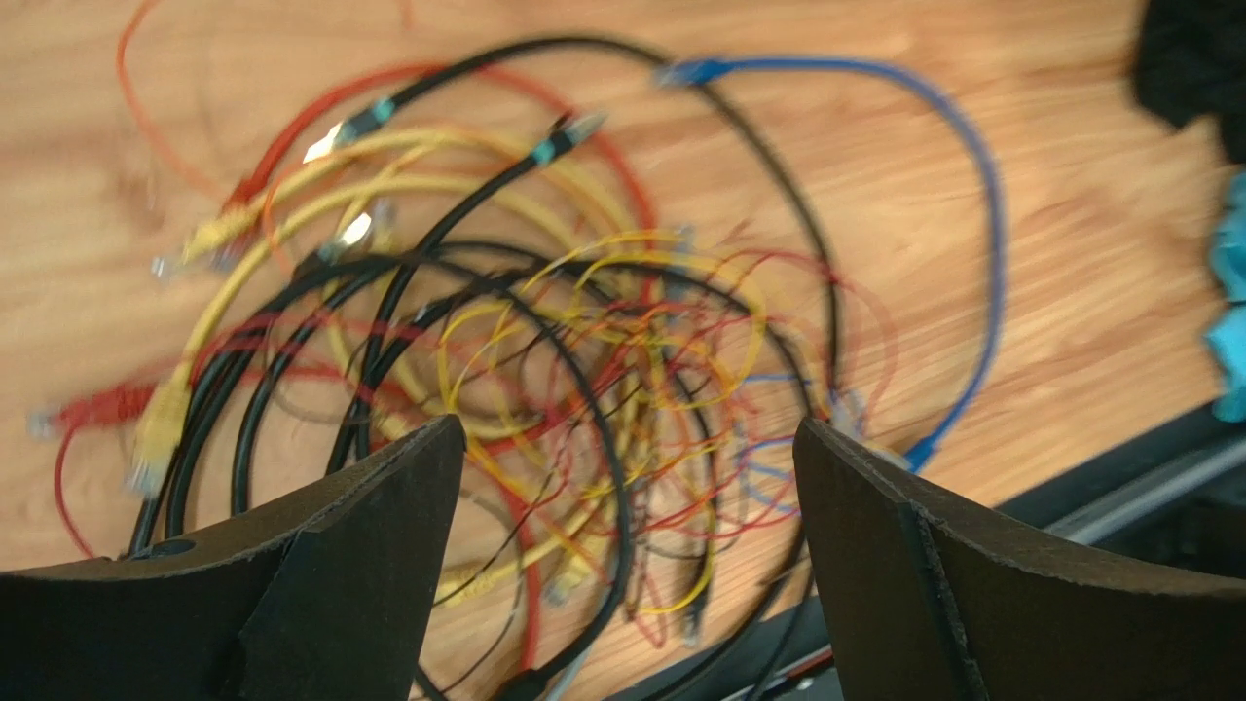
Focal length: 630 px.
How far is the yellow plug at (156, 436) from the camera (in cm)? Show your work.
Real span ≈ 4.2 cm
Endpoints: (135, 489), (178, 384)
Span in the image = √((178 − 135)² + (489 − 384)²) = 113 px
Depth = focal length × real span ÷ span in the image = 630 × 4.2 ÷ 113 = 23.4 cm
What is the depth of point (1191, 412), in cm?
45.1
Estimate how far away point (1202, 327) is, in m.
0.456
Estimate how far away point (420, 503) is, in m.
0.117
